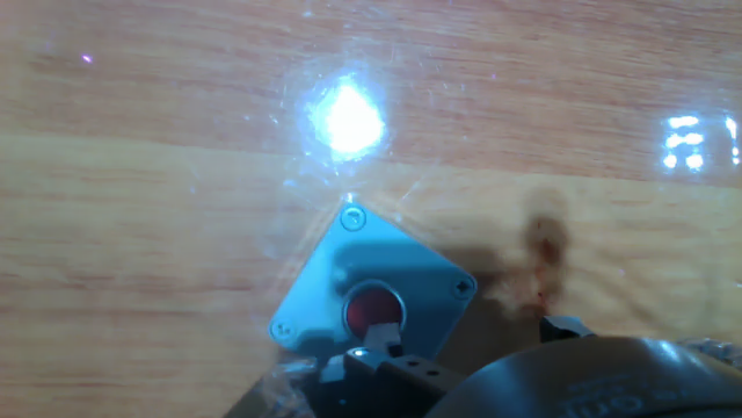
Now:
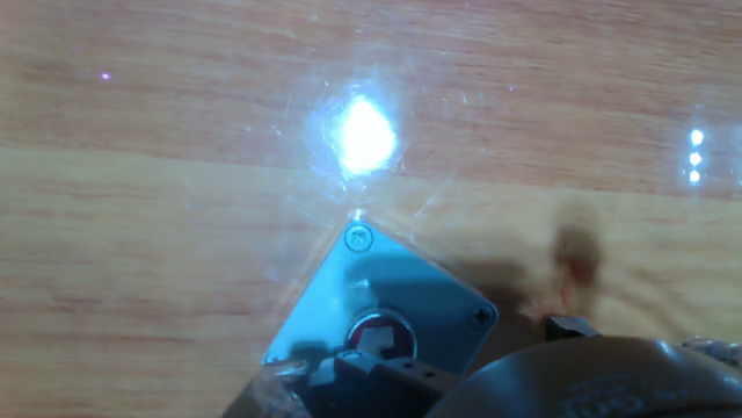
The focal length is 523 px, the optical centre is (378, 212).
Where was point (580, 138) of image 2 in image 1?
[553, 127]
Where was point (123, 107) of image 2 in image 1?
[129, 97]
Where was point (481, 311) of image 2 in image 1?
[462, 283]
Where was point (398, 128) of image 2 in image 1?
[386, 117]
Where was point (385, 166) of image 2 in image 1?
[375, 153]
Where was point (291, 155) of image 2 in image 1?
[288, 142]
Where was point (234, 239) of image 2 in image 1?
[235, 220]
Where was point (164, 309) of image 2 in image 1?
[170, 285]
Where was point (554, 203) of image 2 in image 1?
[529, 187]
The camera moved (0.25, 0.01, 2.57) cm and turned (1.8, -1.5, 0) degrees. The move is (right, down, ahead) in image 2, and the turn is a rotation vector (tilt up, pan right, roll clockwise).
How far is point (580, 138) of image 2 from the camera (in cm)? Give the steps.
Same point in image 1: (553, 127)
Lens distortion: small
Without the rotation = (553, 127) rotated by (-1.8, 1.5, 0) degrees = (568, 143)
Disparity in x = 568 - 580 = -12 px
Pixels from centre = 568 - 378 = 190 px
Depth = (focal length · move right - pixels from centre · move ahead) / disparity = (523 · 0.25 - 190 · 2.57) / (-12) = (130.75 - 488.3) / (-12) = -357.55 / (-12) = 29.8 cm
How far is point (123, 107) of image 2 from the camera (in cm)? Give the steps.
Same point in image 1: (129, 97)
Lens distortion: small
Without the rotation = (129, 97) rotated by (-1.8, 1.5, 0) degrees = (147, 115)
Disparity in x = 147 - 123 = 24 px
Pixels from centre = 147 - 378 = -231 px
Depth = (focal length · move right - pixels from centre · move ahead) / disparity = (523 · 0.25 - (-231) · 2.57) / 24 = (130.75 - (-593.67)) / 24 = 724.42 / 24 = 30.2 cm
